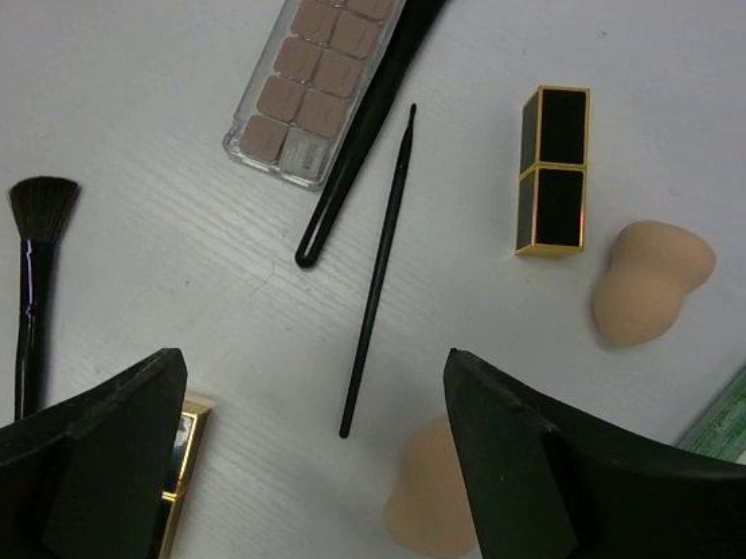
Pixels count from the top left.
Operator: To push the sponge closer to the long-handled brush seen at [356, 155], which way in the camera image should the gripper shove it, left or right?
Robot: left
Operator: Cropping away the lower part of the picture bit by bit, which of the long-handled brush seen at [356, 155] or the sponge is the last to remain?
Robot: the long-handled brush
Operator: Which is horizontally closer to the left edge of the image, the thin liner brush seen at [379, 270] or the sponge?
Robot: the thin liner brush
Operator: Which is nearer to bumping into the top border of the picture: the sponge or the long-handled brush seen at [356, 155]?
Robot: the long-handled brush
